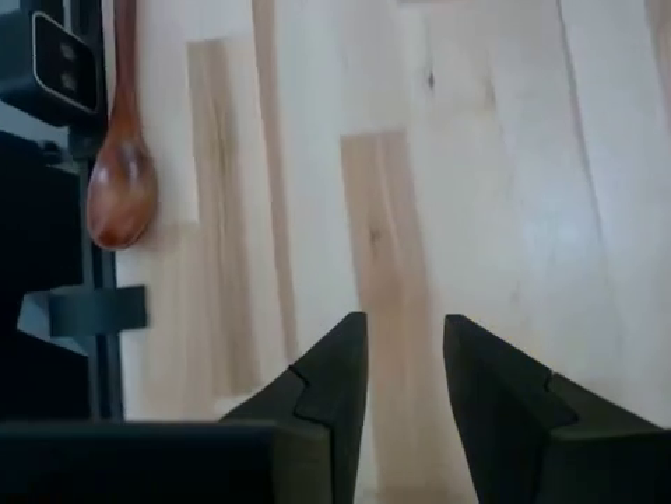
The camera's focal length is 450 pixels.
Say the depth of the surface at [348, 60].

27 centimetres

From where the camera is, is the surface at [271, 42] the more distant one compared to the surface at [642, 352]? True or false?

true

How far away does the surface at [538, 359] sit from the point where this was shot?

23 centimetres

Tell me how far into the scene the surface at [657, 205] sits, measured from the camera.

23 centimetres

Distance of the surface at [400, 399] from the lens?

24 centimetres

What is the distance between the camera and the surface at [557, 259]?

23 centimetres

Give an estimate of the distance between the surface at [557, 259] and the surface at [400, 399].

11 centimetres

